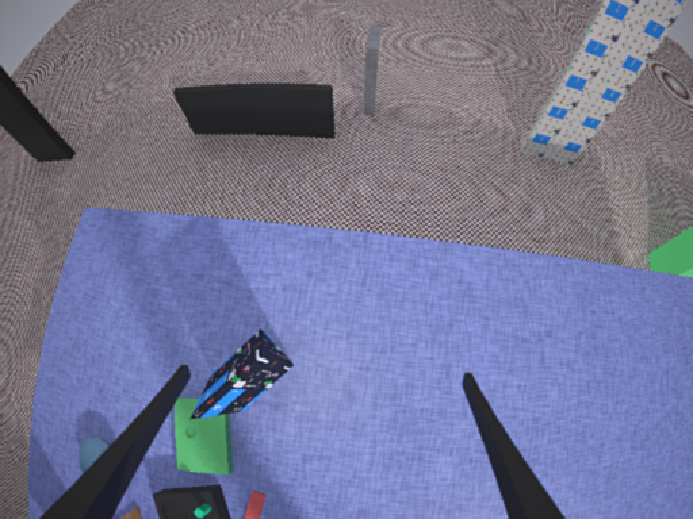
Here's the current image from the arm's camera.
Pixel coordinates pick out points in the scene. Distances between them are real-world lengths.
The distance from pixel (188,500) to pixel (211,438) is 4.0 in.
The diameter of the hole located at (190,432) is 0.6 in.
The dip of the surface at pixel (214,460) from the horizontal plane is 0°.
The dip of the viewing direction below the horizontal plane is 69°.
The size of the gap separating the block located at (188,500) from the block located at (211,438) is 0.8 in.
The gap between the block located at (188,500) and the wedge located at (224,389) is 4.8 in.
